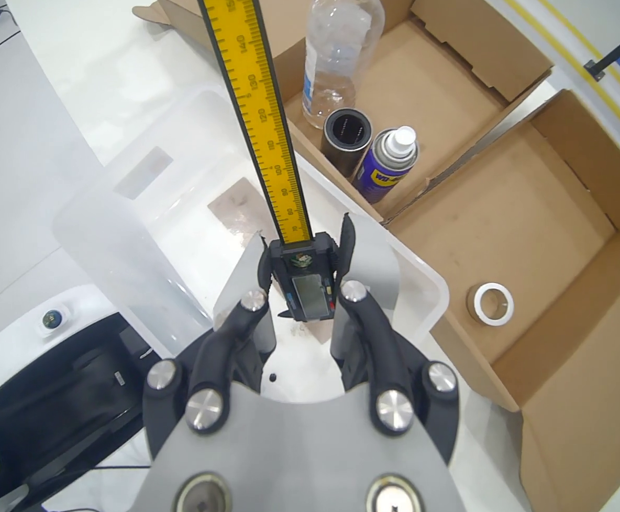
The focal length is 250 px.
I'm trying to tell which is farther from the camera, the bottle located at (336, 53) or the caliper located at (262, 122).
the bottle
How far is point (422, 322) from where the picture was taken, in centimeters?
21.9 cm
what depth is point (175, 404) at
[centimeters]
6.4 cm
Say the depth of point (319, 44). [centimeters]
20.3 cm
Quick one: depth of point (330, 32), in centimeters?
19.0 cm
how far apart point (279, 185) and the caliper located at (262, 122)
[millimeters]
25 mm
